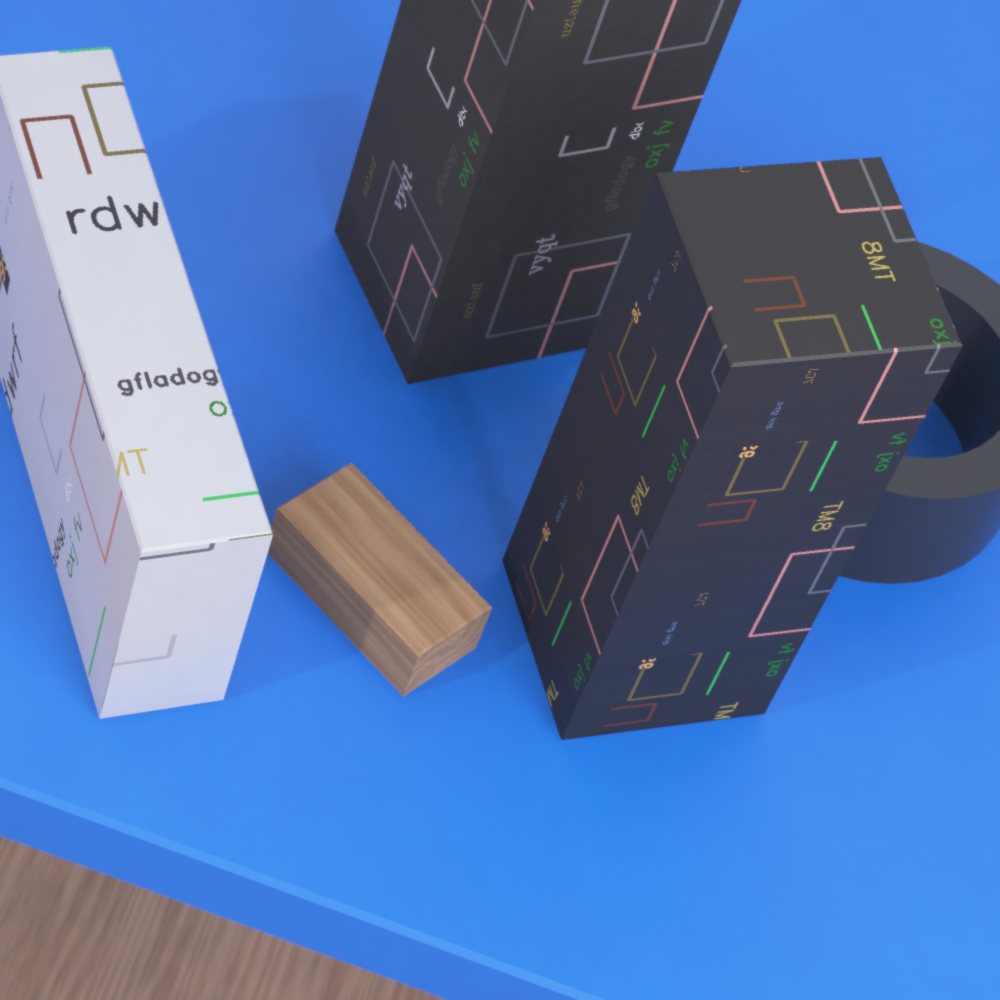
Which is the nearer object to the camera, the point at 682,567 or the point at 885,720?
the point at 682,567

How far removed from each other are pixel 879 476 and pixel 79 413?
0.231 metres

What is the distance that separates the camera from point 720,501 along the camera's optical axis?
37.80 inches

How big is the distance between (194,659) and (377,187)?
185 mm

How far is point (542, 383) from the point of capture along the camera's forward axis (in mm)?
1134

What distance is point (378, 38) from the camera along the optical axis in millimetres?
1208

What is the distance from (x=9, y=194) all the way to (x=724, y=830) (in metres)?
0.290

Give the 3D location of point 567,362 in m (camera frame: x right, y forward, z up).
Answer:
(0.022, 1.141, 0.046)

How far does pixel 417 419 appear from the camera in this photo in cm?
111.3

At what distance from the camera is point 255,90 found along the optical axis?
46.48 inches

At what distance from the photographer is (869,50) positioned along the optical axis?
126.0 centimetres

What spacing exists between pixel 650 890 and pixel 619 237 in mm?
212

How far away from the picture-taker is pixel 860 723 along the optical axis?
1083mm

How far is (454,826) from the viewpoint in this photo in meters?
1.027

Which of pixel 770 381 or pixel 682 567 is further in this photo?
pixel 682 567

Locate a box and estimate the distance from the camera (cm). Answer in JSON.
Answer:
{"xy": [119, 394], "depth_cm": 98.0}

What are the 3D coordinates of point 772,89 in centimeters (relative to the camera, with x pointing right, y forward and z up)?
(9.8, 123.7, 14.7)

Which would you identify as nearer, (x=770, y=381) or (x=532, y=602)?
(x=770, y=381)
